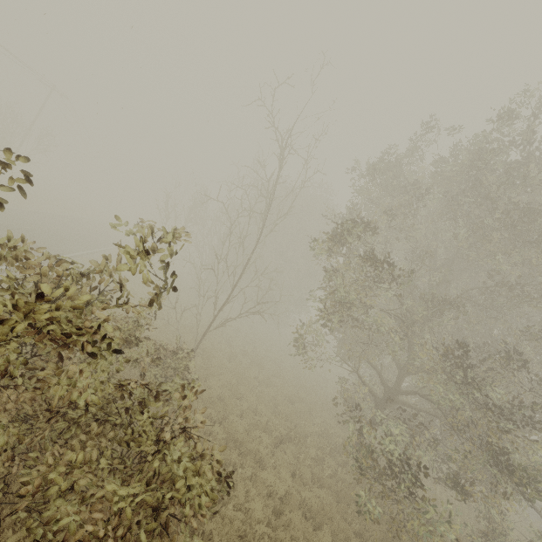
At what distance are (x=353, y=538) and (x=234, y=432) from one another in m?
4.62

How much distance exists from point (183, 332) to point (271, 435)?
799cm

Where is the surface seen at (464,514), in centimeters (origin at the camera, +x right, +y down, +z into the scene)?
(915, 1150, 1327)

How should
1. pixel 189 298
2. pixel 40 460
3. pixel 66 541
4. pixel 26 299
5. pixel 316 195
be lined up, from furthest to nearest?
1. pixel 316 195
2. pixel 189 298
3. pixel 40 460
4. pixel 66 541
5. pixel 26 299

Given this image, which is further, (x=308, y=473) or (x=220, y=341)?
(x=220, y=341)

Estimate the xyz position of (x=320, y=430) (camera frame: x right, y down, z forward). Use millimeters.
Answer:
(2465, 7925, 13926)

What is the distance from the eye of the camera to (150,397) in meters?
4.90

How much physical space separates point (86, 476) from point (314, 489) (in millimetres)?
8231

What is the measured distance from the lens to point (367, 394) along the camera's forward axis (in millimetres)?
16224

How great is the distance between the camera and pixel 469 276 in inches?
516

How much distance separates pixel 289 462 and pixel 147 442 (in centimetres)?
848

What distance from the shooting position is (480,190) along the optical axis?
33.1 feet

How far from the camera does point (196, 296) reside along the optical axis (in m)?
26.5

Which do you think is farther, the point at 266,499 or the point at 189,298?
the point at 189,298

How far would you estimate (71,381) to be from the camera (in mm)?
2806

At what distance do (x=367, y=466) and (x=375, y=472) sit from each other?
0.75 m

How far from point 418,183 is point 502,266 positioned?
4.51m

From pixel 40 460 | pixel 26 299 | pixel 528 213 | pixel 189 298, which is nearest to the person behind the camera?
pixel 26 299

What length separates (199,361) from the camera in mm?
13713

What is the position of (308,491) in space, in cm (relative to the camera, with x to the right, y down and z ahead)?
(126, 745, 950)

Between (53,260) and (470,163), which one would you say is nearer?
(53,260)

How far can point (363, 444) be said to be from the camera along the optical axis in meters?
9.20
